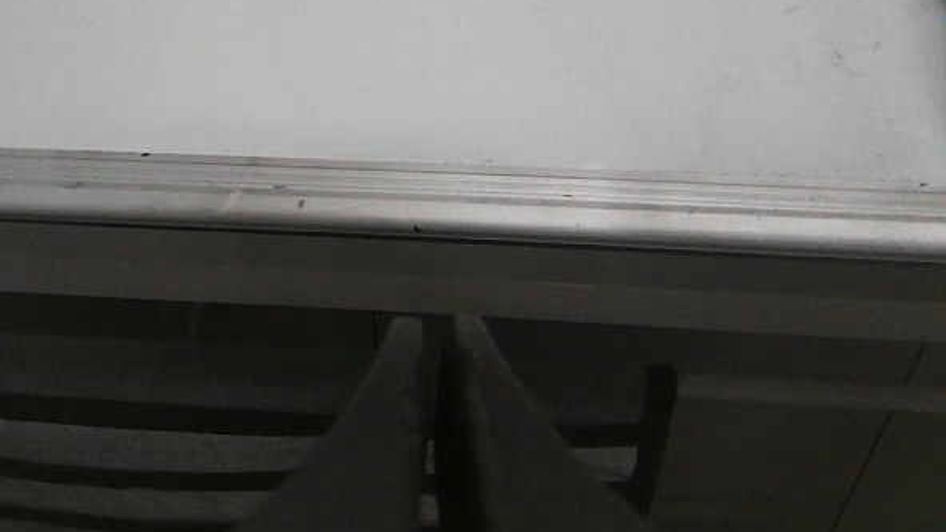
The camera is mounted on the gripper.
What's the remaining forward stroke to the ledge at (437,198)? Approx. 4.3 in.
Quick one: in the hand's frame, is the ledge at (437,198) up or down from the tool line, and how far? Down by 0.8 in.
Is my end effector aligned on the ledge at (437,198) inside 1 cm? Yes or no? no
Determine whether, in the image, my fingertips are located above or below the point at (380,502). Above.
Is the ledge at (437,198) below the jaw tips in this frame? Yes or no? No.
